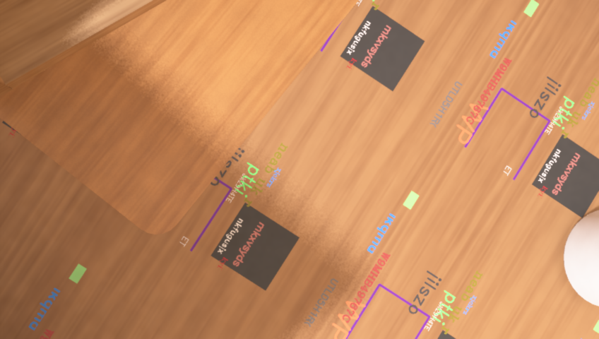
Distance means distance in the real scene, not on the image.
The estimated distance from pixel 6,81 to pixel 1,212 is 81 millimeters.
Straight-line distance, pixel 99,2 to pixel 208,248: 167 millimeters.
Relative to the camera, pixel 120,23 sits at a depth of 494 millimeters.
